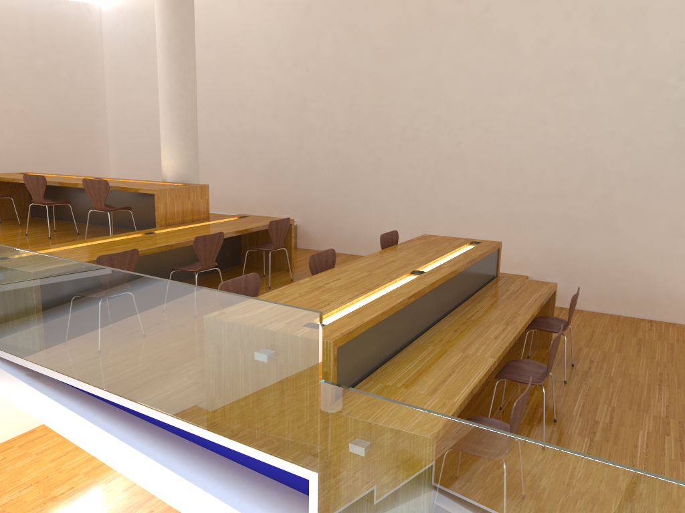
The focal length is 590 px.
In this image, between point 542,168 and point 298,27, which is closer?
point 542,168

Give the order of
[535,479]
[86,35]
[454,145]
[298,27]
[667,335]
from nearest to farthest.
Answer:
[535,479], [667,335], [454,145], [298,27], [86,35]

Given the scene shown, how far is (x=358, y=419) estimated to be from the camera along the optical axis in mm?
2567

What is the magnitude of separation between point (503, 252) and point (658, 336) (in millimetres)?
1853

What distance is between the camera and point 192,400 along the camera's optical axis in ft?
10.3

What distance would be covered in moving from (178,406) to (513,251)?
4.70m

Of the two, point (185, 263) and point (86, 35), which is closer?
point (185, 263)

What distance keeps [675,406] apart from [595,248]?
2512 millimetres

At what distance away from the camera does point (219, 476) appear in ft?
10.7

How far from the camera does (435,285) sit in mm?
3939

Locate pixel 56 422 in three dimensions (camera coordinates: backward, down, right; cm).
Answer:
(-385, 108, -186)

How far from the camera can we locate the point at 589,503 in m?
2.07

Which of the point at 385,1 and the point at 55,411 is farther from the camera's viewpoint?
the point at 385,1

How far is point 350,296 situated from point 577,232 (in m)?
3.93

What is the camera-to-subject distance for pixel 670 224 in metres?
6.04

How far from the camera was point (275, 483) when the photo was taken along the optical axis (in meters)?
3.25

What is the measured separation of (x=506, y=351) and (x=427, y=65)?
4.37m

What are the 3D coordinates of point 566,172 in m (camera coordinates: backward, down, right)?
(-6.43, -0.91, 2.43)

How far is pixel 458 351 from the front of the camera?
11.5 ft

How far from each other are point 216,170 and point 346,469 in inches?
266

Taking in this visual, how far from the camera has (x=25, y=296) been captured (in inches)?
154

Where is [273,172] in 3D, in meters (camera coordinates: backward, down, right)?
(-8.25, -1.18, -0.96)

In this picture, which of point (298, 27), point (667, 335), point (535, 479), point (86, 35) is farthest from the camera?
point (86, 35)
